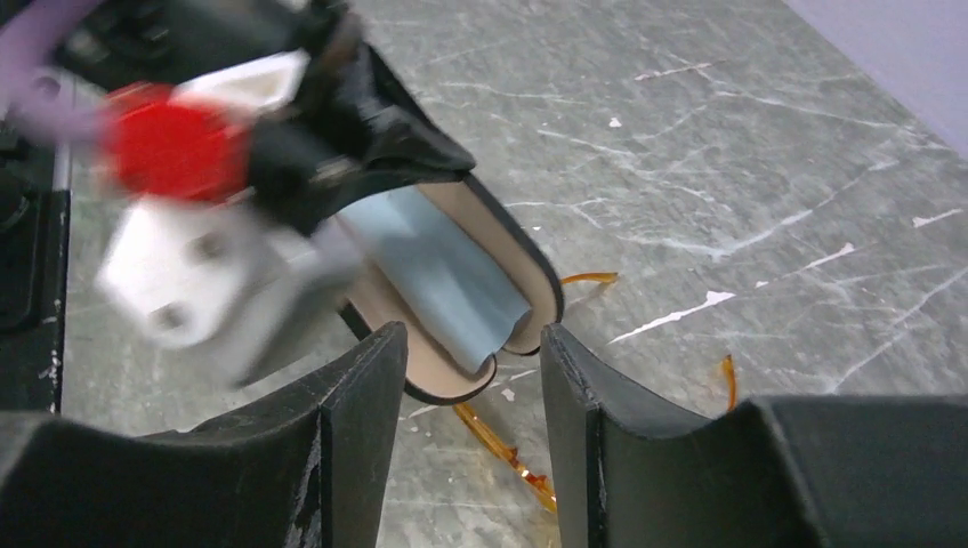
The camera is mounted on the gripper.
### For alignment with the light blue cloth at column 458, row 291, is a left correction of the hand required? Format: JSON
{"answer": true}

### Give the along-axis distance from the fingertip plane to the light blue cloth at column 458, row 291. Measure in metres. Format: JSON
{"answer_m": 0.075}

